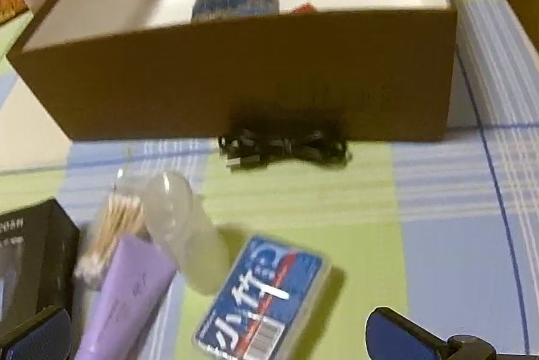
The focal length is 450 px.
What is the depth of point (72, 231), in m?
0.354
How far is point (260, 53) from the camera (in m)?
0.284
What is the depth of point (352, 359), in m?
0.251
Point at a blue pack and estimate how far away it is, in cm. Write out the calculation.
Pixel: (259, 315)
Opposite edges: (224, 283), (304, 326)
Size in pixels = sqrt((304 - 224)**2 + (326 - 283)**2) = 91 px
True size ~ 5.4 cm
Distance = focal length * true size / size in pixels = 450 * 5.4 / 91 = 26.7 cm
